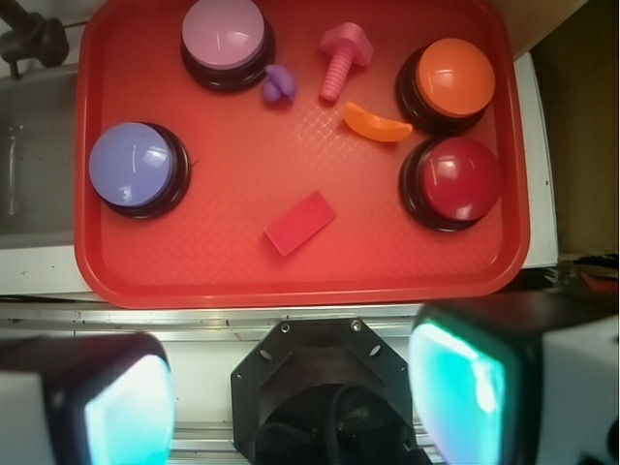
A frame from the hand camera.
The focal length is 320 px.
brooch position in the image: not in view
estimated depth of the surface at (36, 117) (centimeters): 29.5
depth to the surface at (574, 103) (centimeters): 26.9
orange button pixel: (455, 77)
